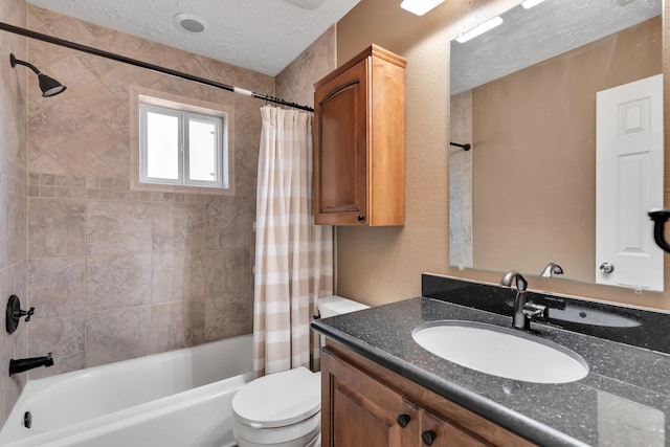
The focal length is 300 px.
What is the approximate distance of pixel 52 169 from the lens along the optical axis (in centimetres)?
179

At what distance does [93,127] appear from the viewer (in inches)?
74.9

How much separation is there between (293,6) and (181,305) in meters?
2.10

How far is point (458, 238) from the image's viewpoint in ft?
4.17

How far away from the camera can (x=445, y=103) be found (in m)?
1.32

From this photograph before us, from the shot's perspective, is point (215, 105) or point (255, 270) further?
point (215, 105)

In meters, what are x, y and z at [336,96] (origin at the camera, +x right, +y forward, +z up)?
(0.01, 1.56, 0.65)

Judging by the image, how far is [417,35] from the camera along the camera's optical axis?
144cm

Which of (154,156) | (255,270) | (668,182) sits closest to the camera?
(668,182)

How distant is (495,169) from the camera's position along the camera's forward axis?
118cm

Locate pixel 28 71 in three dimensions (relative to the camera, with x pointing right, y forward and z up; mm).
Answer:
(-1746, 1723, 866)

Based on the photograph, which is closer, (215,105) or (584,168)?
(584,168)

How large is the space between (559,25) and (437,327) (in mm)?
1079

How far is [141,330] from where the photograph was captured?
2047 millimetres

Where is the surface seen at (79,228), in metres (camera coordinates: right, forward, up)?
(-1.57, 1.86, -0.03)

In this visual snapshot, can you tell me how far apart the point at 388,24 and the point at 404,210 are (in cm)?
100

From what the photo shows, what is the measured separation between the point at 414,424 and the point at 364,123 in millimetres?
1149

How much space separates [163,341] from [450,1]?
2604mm

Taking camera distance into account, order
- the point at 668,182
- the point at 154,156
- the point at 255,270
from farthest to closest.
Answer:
the point at 154,156, the point at 255,270, the point at 668,182

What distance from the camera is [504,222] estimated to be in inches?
45.2

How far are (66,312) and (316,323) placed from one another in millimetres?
1770

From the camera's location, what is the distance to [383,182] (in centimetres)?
142

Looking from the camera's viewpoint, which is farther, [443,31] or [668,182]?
[443,31]
